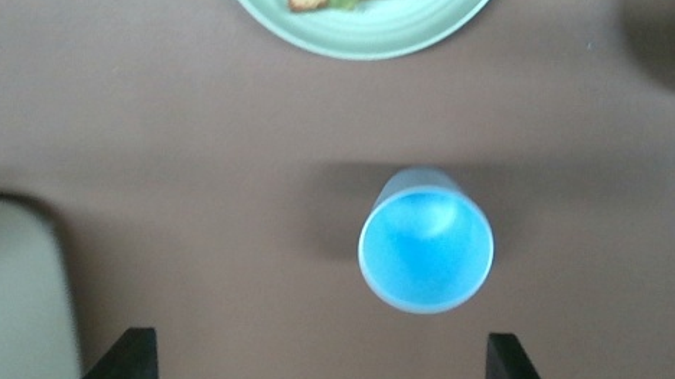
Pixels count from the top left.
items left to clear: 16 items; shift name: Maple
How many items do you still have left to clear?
16 items

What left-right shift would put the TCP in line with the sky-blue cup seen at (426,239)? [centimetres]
Right by 5.9 cm

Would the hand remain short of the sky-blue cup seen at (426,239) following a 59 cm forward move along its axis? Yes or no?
No

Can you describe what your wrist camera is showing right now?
I'm looking down at a plain brownish-grey surface with a blue cup standing on it. Part of a pale green plate with some food on it shows at the top, and a pale, rounded object is partly in view on the left. The dark tips of my gripper are visible along the bottom edge.

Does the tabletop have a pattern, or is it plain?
Plain

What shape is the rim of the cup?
The cup's rim is round.

